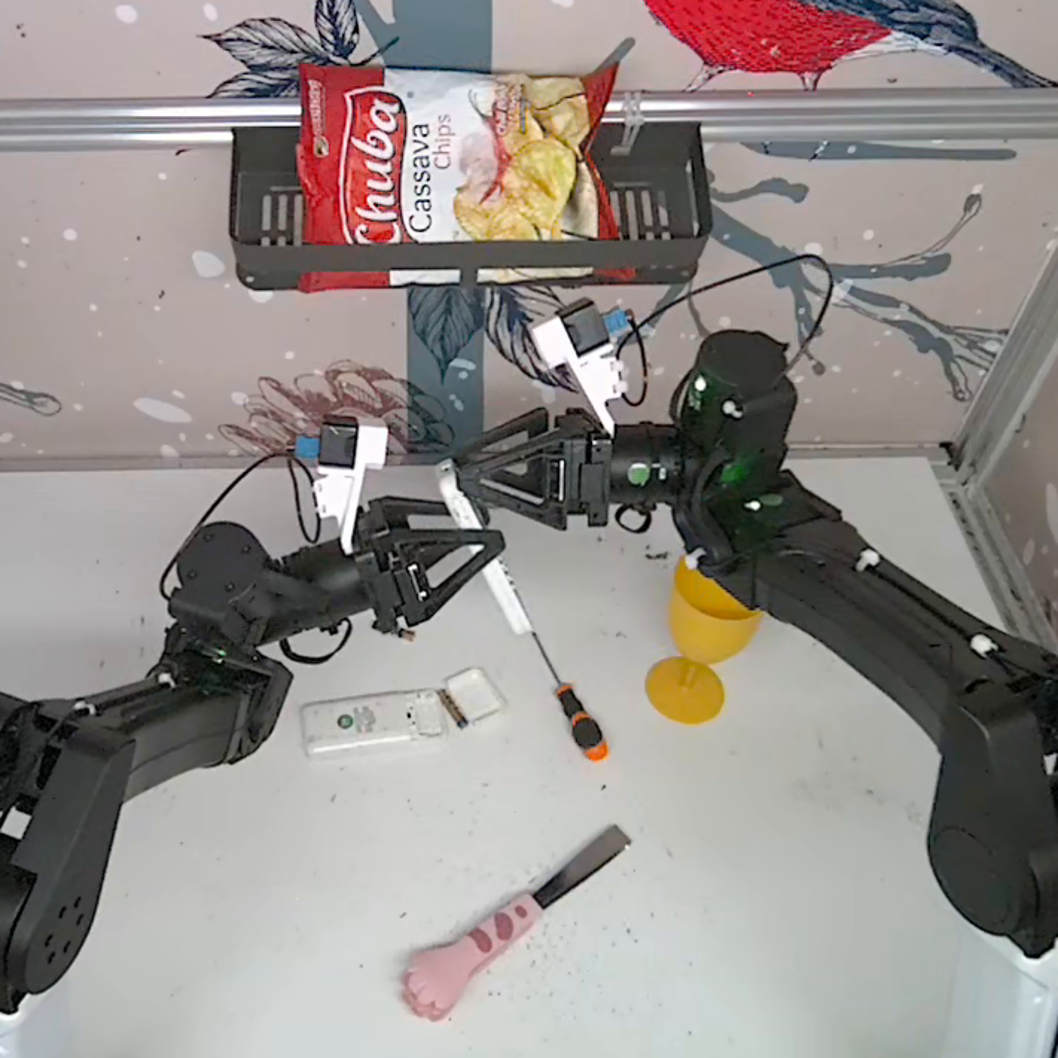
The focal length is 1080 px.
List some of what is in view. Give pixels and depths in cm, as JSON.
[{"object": "red cassava chips bag", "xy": [409, 179], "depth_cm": 88.8}]
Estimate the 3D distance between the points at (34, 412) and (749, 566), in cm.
85.5
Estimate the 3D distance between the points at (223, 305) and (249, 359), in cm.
7.3
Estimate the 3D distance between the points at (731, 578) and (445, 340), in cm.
54.4
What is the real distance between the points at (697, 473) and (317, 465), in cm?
25.5
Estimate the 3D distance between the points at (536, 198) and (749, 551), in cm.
37.1
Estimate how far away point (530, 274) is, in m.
0.92
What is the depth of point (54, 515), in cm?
120.7
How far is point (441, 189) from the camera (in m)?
0.89
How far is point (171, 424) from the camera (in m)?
1.24
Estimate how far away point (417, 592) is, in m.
0.74
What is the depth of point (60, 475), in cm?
123.8
